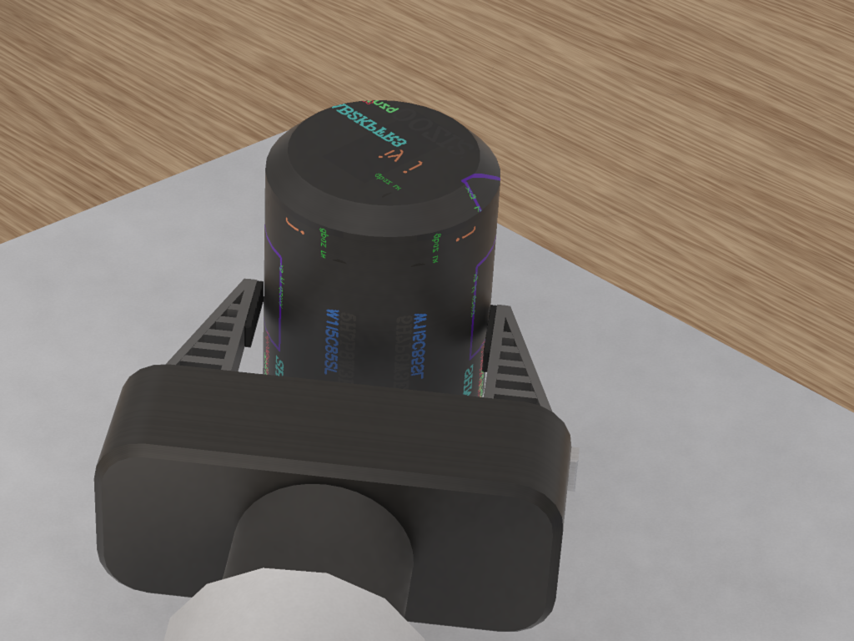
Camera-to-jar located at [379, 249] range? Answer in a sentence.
Looking through the camera, the jar located at [379, 249] is about 26.7 in away.
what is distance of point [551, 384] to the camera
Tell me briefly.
Measured from the camera, point [551, 384] is 35.7 in away.
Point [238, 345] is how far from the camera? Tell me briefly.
Point [238, 345] is at a depth of 27.6 in.
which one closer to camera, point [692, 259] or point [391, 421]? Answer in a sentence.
Of point [391, 421] and point [692, 259], the one nearer the lens is point [391, 421].
